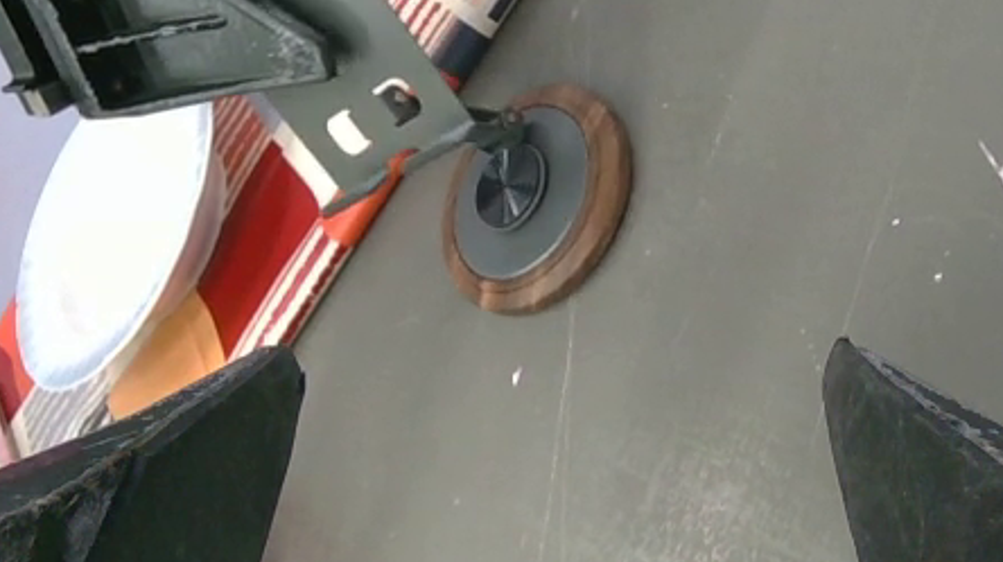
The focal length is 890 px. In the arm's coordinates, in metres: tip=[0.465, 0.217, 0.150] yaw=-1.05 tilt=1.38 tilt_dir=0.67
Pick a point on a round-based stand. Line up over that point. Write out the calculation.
Round-based stand: pixel (536, 206)
Going straight down, the gripper lands at: (854, 484)
Offset right in the picture: about -0.105 m
Offset up in the picture: about 0.114 m
Picture right, in the arm's axes = (cos(yaw), sin(yaw)) = (cos(-1.05), sin(-1.05)) = (0.498, -0.867)
Picture up, in the arm's axes = (-sin(yaw), cos(yaw)) = (0.867, 0.498)
Move = offset right * picture right + offset up * picture up = -0.105 * (0.498, -0.867) + 0.114 * (0.867, 0.498) = (0.047, 0.148) m
Target = tip + move = (0.465, 0.217) + (0.047, 0.148) = (0.512, 0.365) m
Distance to move = sqrt(0.047^2 + 0.148^2) = 0.155 m
Lined up already (within 0.02 m)? 0.155 >= 0.02, so no
